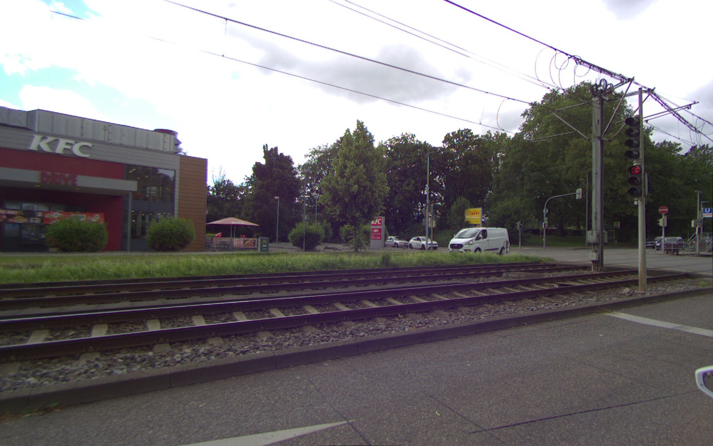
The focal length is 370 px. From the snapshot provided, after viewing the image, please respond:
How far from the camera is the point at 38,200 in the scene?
79.5ft

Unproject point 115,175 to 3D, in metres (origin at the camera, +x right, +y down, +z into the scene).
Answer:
(-18.62, -3.70, 27.94)

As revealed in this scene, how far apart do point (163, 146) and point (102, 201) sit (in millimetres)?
6833

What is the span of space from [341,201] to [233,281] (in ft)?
54.2

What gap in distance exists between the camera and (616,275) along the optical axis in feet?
43.6

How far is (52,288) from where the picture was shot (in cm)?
789

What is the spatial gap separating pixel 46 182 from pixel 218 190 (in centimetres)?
4811

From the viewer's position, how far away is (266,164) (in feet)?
171

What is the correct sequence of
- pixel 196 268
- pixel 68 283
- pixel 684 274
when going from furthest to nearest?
pixel 684 274 > pixel 196 268 > pixel 68 283

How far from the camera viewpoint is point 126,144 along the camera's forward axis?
92.9ft

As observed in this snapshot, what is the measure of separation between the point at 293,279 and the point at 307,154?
65.4 m

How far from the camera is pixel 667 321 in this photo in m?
6.19

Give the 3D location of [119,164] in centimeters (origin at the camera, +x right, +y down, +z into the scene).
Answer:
(-1844, -452, 2809)

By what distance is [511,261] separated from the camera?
1765cm

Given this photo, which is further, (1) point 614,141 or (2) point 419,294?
(1) point 614,141

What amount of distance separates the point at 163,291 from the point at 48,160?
25475 mm

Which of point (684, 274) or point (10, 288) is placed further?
point (684, 274)

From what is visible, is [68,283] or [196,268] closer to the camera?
[68,283]

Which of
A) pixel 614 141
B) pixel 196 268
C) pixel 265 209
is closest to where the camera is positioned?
pixel 196 268

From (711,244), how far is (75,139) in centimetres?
5587

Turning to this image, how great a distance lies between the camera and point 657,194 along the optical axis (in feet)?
185

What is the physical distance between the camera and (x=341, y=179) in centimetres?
2496

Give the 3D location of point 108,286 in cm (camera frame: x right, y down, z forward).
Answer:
(-577, 135, 843)
